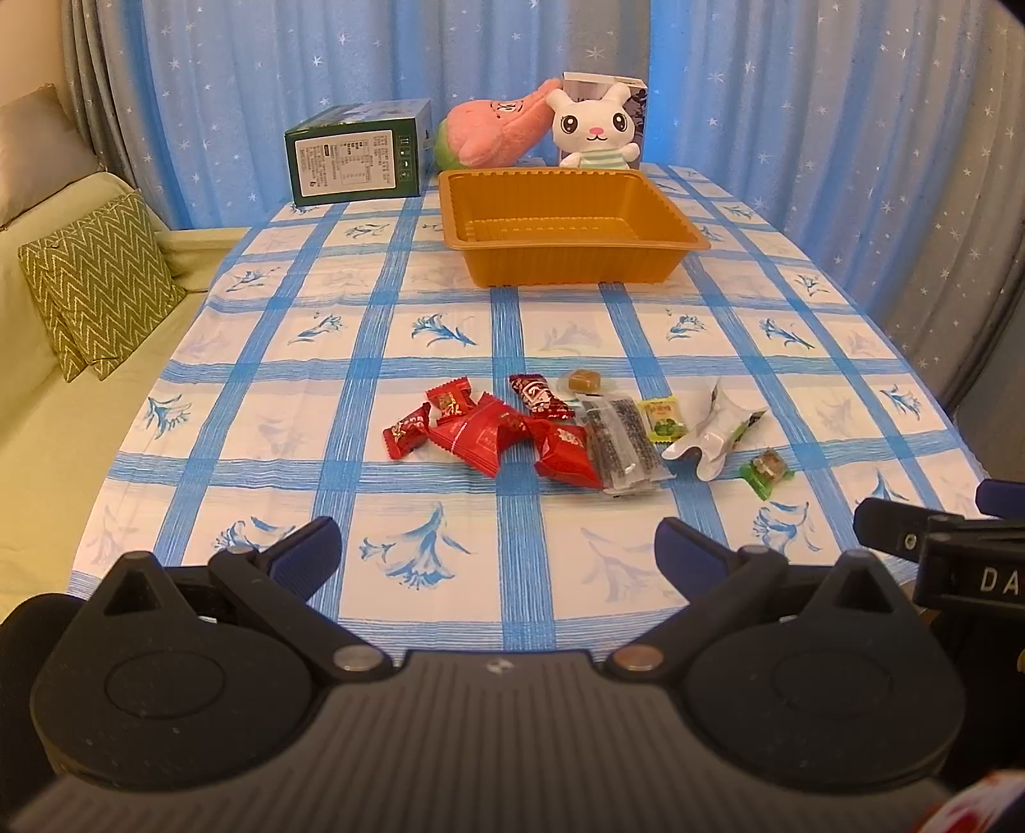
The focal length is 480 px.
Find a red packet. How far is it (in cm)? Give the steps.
Location: (407, 435)
Edge pixels: (386, 447), (428, 420)
Span in pixels = sqrt((428 - 386)^2 + (447 - 420)^2) = 50 px
True span ≈ 3.5 cm
Depth = focal length * true span / span in pixels = 480 * 3.5 / 50 = 33.6 cm
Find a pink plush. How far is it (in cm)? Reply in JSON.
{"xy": [485, 134], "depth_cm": 65.2}
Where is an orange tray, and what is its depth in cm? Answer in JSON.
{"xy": [524, 227], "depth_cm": 57.6}
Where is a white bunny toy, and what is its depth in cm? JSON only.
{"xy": [592, 131], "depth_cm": 59.6}
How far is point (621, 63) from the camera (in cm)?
71.8
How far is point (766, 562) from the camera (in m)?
0.08
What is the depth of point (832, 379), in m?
0.39
